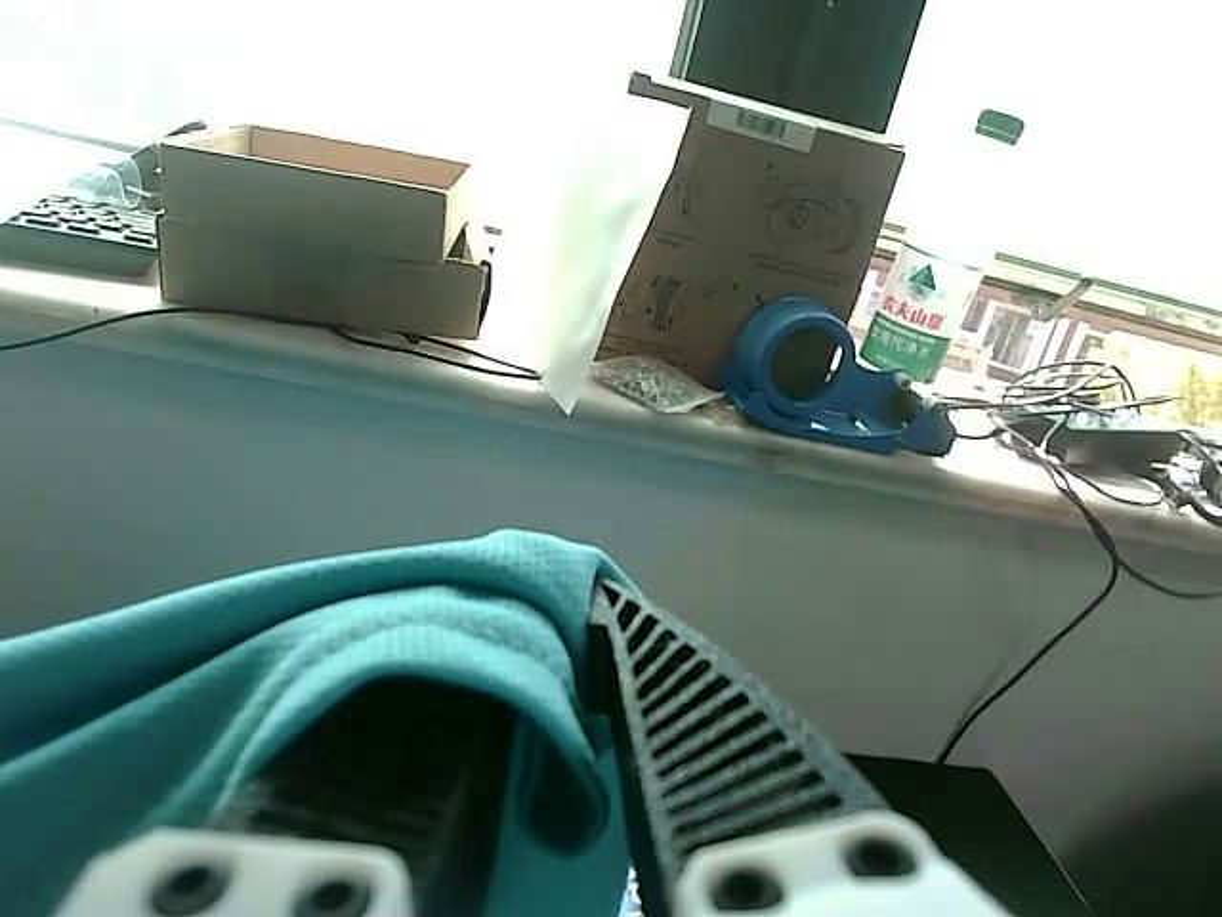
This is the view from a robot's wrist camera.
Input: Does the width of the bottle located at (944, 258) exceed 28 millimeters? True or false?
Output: true
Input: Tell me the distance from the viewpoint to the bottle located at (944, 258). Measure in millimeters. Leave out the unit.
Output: 611
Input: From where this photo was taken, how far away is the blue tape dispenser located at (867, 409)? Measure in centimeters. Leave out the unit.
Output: 61.2
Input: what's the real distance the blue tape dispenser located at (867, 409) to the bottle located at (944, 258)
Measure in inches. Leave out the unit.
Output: 4.7
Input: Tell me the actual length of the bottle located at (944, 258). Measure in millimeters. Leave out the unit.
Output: 180
